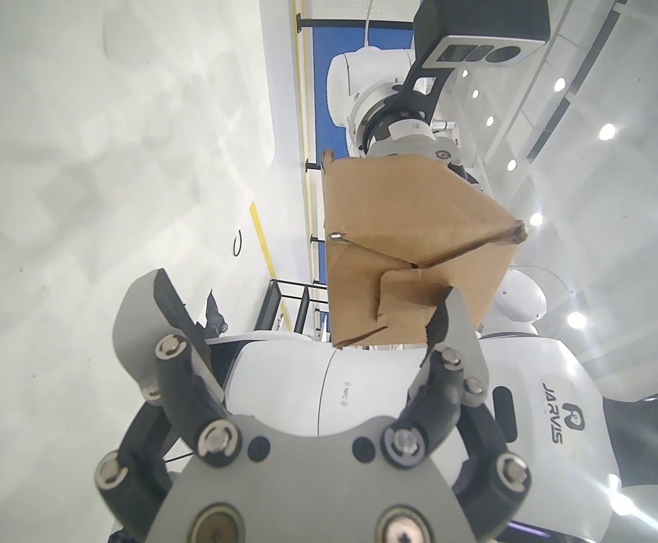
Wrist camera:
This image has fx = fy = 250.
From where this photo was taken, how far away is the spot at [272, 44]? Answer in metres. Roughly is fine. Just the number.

1.82

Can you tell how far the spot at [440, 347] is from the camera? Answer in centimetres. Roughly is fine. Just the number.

9

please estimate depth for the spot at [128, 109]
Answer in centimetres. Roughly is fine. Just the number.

20

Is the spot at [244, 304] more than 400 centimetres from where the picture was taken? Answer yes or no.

No.

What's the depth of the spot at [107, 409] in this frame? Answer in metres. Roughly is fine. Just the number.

0.22

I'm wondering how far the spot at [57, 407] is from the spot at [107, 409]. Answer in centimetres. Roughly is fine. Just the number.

6

